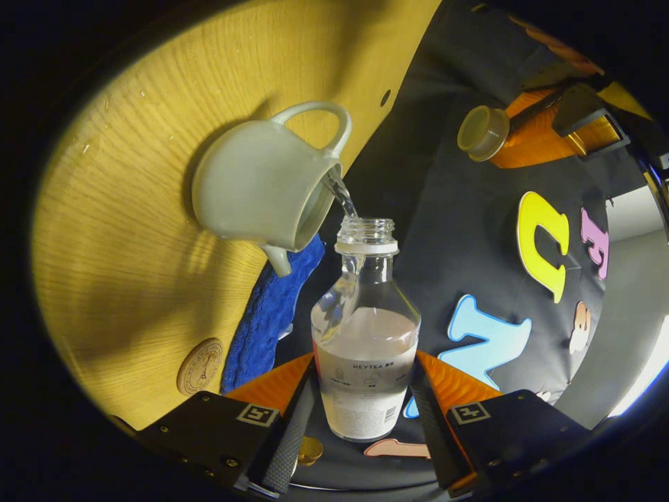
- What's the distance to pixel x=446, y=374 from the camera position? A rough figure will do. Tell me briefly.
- About 9 centimetres.
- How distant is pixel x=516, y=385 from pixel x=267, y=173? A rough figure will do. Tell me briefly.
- Best guess: 79 centimetres.
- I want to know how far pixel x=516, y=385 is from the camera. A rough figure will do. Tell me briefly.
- It's 36 centimetres away.
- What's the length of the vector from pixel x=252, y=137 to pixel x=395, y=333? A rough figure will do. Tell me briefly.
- It comes to 13 centimetres.
